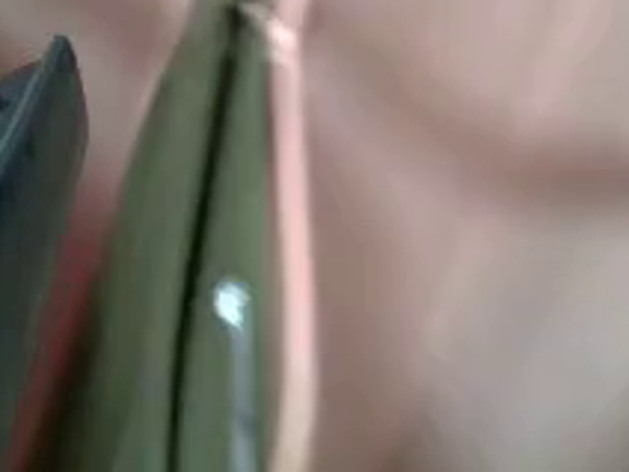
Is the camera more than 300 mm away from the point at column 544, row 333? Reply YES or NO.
YES
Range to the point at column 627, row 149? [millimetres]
approx. 455 mm
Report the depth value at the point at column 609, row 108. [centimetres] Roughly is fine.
approx. 45 cm
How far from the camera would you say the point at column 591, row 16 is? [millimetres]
approx. 424 mm
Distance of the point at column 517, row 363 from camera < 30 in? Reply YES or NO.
YES
